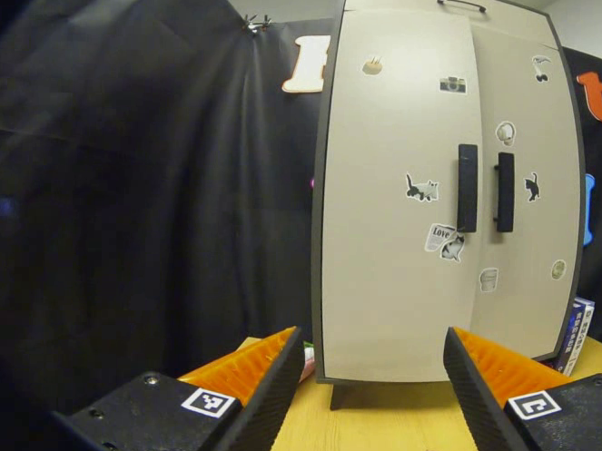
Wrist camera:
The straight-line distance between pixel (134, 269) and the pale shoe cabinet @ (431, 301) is five hundred forty-six millimetres.
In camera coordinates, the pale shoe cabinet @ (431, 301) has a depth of three hundred forty millimetres.
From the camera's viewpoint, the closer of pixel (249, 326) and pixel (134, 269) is pixel (134, 269).
